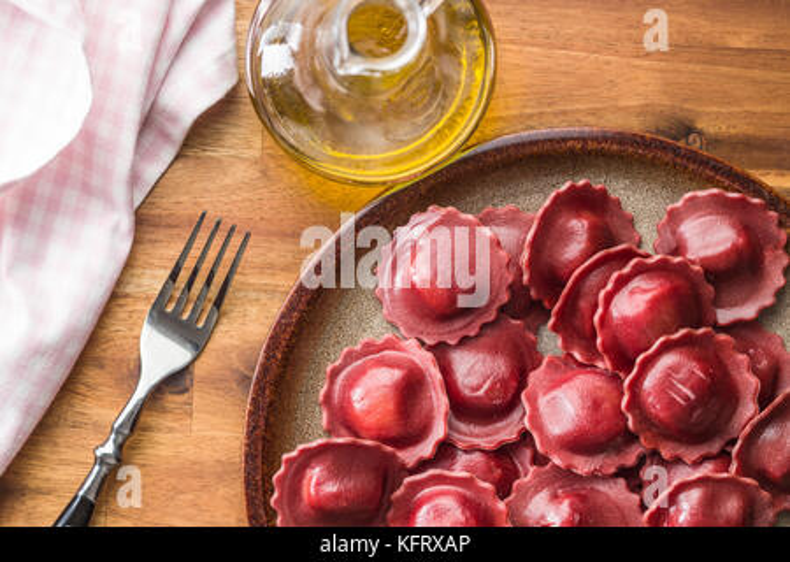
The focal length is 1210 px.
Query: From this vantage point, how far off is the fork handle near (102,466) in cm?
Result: 47.6 cm
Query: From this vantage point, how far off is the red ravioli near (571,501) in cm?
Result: 45.7 cm
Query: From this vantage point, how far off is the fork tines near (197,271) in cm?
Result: 48.6 cm
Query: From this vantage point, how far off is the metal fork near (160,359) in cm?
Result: 48.4 cm
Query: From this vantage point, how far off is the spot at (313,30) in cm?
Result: 45.7 cm
